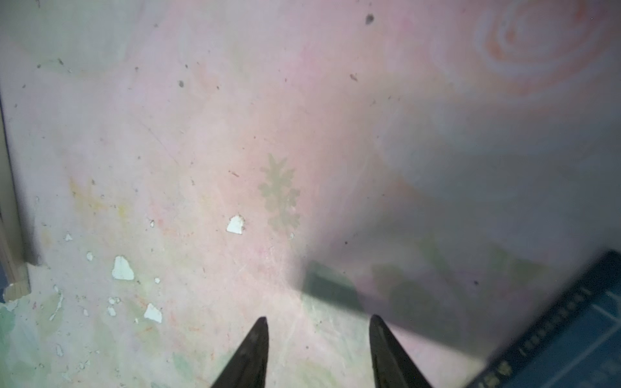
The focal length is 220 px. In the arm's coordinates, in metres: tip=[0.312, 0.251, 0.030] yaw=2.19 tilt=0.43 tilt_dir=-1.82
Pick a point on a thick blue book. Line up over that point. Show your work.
Thick blue book: at (566, 353)
Where the gripper would land: (329, 300)
Gap right in the image ~ 0.089 m
Gap up in the image ~ 0.002 m
Image right, in the arm's axes = (cos(yaw), sin(yaw)) = (cos(2.19), sin(2.19)) = (-0.580, 0.814)
Image up, in the arm's axes = (-sin(yaw), cos(yaw)) = (-0.814, -0.580)
Move = gap right * image right + gap up * image up = 0.089 * (-0.580, 0.814) + 0.002 * (-0.814, -0.580) = (-0.053, 0.071) m
Goal = tip + move = (0.312, 0.251) + (-0.053, 0.071) = (0.259, 0.322) m
Length of the move = sqrt((-0.053)**2 + 0.071**2) = 0.089 m
Already lined up (within 0.02 m)? 0.089 >= 0.02, so no
